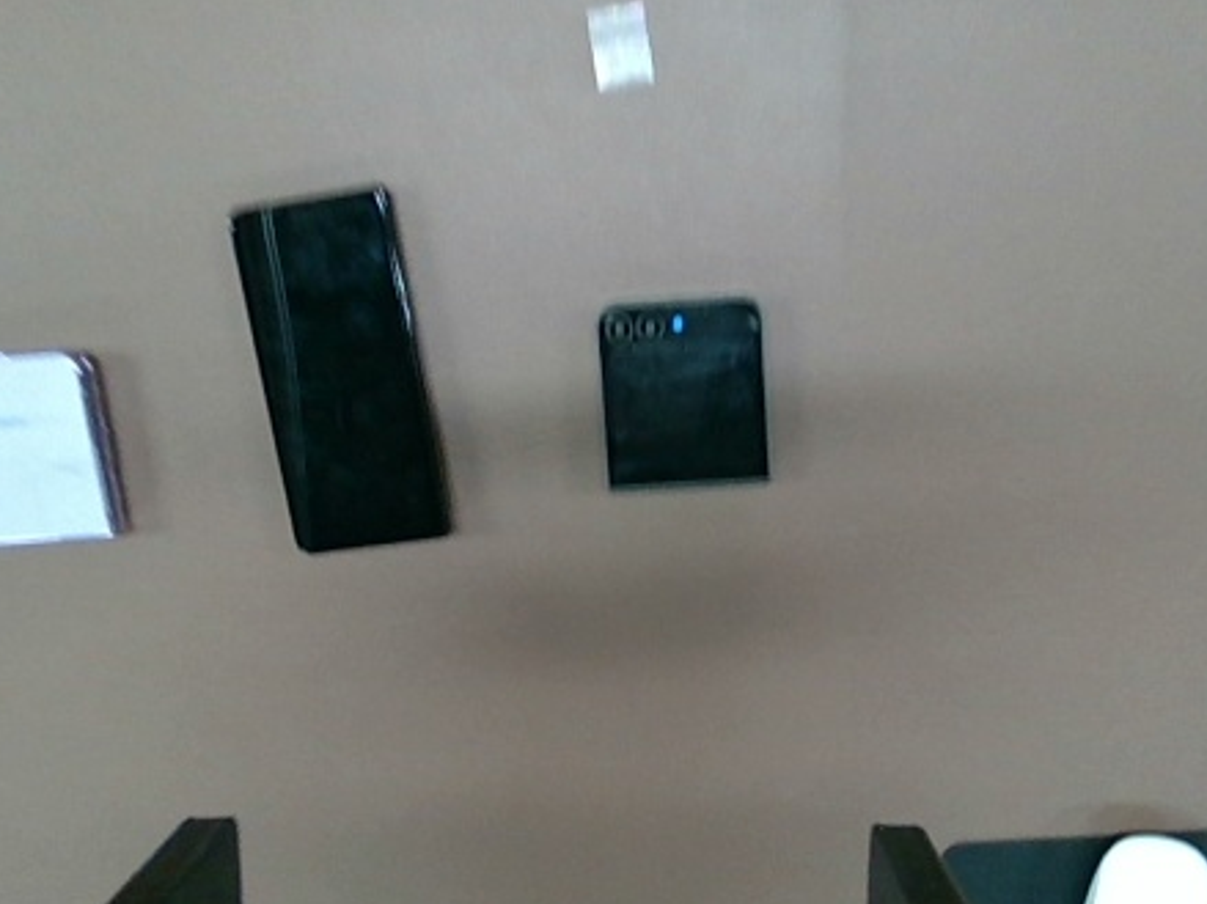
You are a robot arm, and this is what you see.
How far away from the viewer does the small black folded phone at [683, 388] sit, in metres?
0.469 m
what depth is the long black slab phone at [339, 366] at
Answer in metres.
0.474 m
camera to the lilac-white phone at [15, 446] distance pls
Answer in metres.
0.480 m
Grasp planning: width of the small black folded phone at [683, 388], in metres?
0.071 m
